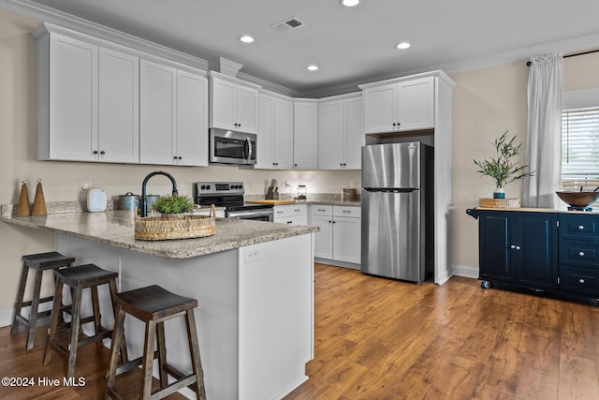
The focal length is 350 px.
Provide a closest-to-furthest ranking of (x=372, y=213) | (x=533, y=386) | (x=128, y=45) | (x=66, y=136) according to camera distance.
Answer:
(x=533, y=386) < (x=66, y=136) < (x=128, y=45) < (x=372, y=213)

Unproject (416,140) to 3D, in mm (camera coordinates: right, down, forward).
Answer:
(1599, -803, 4801)

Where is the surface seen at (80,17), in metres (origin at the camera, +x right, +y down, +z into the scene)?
(-1.98, -1.65, 3.19)

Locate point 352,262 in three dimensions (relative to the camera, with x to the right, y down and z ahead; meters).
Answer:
(0.72, 0.85, 4.79)

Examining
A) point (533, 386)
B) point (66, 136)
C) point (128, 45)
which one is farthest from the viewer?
point (128, 45)

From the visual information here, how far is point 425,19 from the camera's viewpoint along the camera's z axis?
3.23 m

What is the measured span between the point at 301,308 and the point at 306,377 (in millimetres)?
417

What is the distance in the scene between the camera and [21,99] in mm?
2945

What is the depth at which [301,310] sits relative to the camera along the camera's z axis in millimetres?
2084

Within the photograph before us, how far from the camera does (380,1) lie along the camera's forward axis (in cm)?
292

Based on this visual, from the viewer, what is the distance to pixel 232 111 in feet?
14.1

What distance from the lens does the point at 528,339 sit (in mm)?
2633

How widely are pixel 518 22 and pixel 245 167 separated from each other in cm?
340

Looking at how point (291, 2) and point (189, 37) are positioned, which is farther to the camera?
point (189, 37)

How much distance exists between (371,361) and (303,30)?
3003 mm

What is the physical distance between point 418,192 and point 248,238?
287cm

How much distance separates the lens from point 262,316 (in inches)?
70.5

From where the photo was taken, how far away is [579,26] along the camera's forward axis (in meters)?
3.43

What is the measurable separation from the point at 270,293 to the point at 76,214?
2241mm

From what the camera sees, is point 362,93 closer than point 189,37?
No

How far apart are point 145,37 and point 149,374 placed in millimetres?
3321

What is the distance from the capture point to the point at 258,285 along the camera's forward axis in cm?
176

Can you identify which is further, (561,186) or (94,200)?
(561,186)
